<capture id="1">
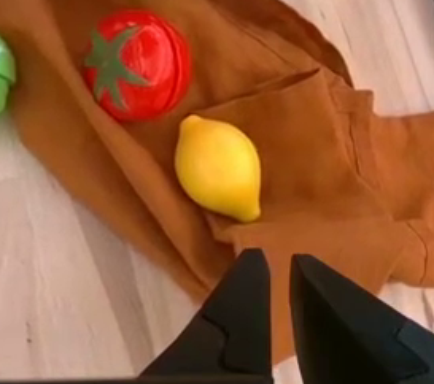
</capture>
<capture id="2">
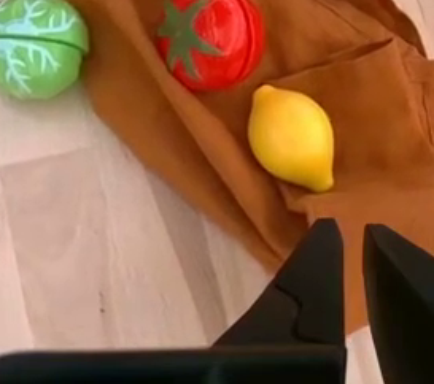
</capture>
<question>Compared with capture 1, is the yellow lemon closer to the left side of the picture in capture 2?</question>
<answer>No</answer>
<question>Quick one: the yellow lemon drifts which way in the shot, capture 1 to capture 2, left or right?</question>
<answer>Right</answer>
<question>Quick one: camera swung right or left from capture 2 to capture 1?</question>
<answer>Right</answer>
